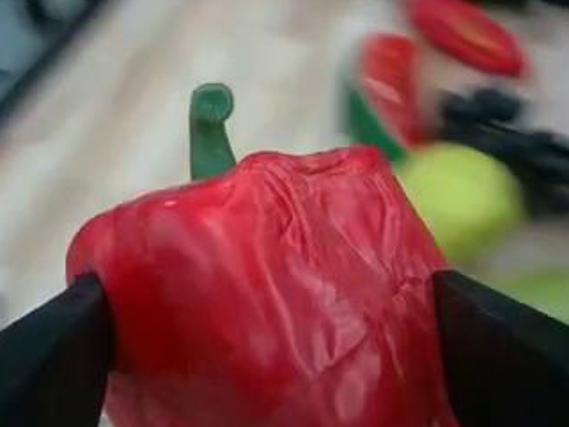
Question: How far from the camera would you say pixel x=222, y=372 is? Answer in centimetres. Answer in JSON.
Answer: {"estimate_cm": 9}

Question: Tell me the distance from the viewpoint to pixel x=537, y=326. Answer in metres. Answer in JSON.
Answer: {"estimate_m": 0.09}

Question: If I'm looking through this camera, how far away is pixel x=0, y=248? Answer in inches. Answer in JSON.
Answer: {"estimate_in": 16}

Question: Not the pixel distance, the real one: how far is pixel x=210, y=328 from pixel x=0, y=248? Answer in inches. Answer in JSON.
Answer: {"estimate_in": 15}

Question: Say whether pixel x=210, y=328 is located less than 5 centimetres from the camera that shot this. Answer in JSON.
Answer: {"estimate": false}

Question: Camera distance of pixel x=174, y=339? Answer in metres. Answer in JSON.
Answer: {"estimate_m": 0.09}

